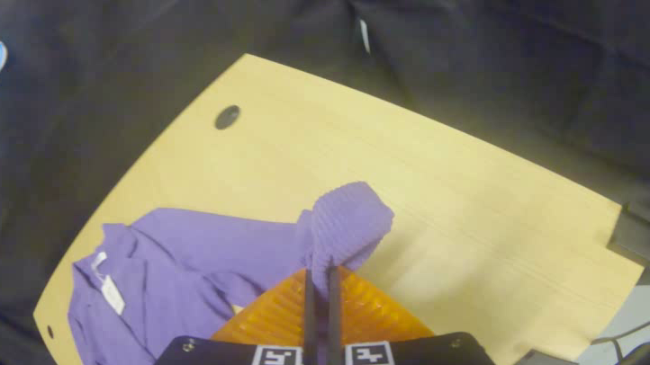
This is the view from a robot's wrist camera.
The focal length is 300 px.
* **pixel (369, 36) camera depth:** 54 cm
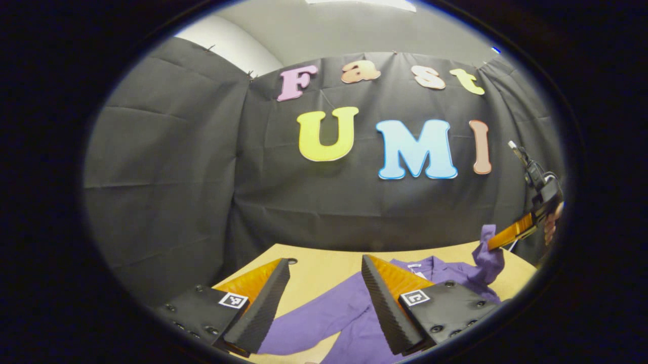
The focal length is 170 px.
* **pixel (292, 105) camera depth:** 96 cm
